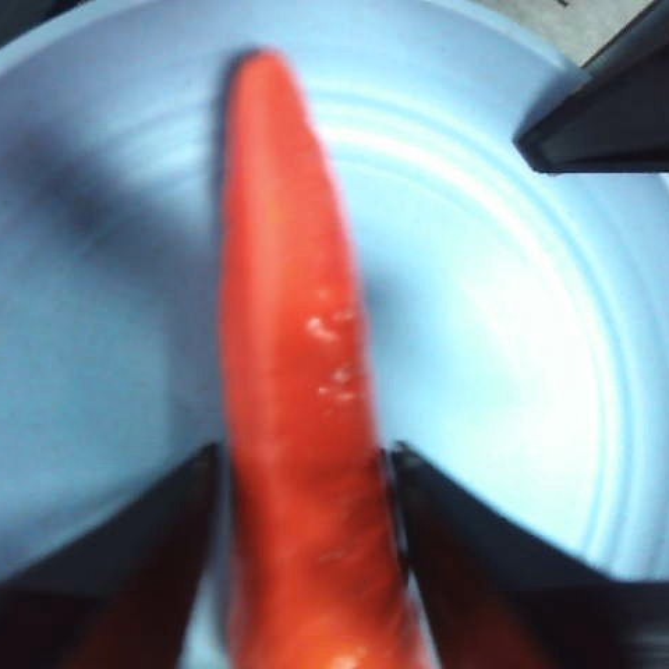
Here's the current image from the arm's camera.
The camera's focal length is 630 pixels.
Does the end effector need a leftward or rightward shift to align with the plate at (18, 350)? Left.
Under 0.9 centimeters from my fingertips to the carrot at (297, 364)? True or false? False.
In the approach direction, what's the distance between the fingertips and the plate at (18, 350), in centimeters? Approximately 1.2 centimeters.
